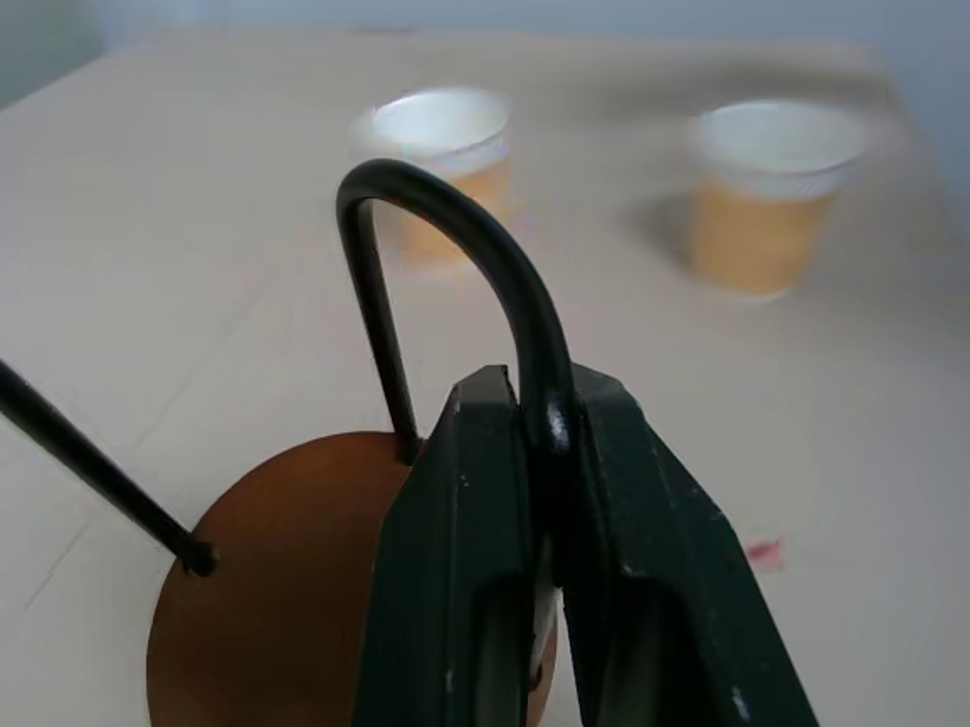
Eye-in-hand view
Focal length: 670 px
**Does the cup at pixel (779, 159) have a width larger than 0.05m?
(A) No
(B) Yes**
B

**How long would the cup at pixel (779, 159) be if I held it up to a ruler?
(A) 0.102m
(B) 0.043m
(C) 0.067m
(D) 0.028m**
A

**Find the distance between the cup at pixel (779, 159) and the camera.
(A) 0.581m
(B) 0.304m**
B

